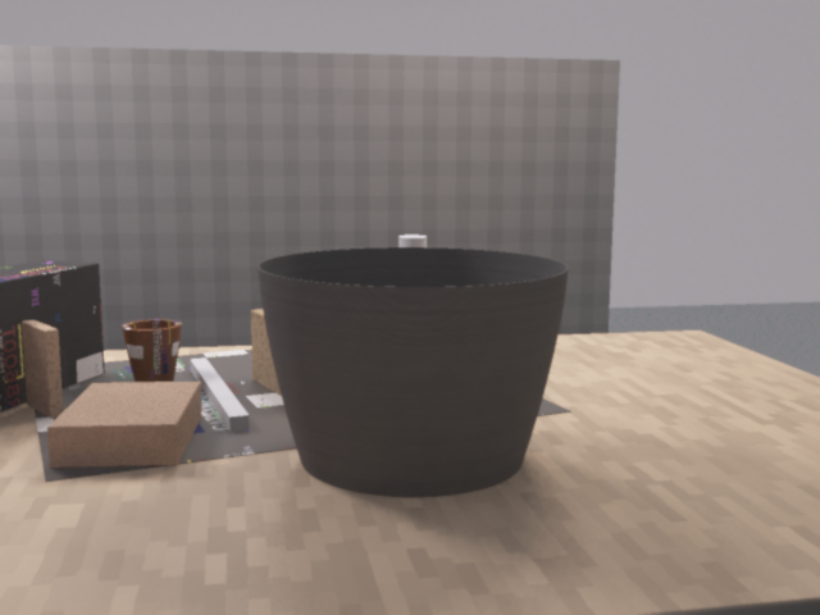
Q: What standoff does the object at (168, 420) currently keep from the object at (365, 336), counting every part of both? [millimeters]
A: 76
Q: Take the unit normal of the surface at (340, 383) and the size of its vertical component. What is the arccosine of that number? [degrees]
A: 79
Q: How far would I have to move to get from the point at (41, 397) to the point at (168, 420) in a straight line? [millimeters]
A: 181
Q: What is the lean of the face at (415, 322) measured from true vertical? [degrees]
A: 6
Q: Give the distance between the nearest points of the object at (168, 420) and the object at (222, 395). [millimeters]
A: 14
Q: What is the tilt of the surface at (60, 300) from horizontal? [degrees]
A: 90
